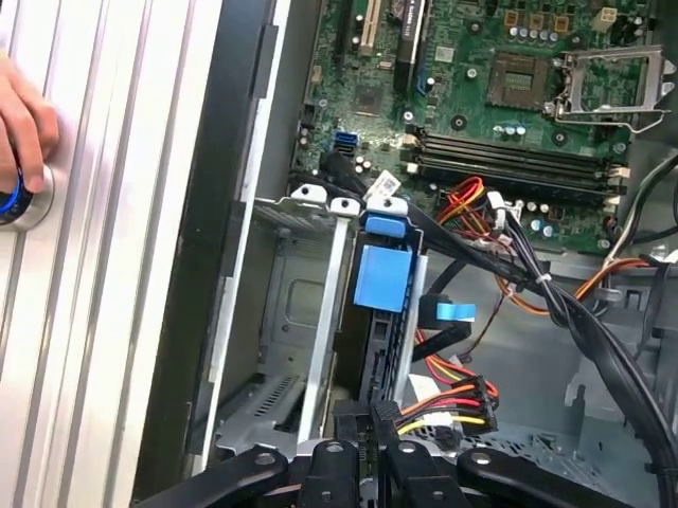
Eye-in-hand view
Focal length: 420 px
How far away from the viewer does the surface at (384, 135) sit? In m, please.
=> Around 0.322 meters.
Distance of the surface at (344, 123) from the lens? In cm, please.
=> Maybe 32.5 centimeters.
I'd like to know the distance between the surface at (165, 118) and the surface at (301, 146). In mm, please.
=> Around 128 millimeters, point to point.
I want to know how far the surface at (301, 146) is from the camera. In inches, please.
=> Somewhere near 12.8 inches.
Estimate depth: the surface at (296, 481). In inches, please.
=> It's about 4.1 inches away.
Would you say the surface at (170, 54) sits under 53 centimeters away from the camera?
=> Yes
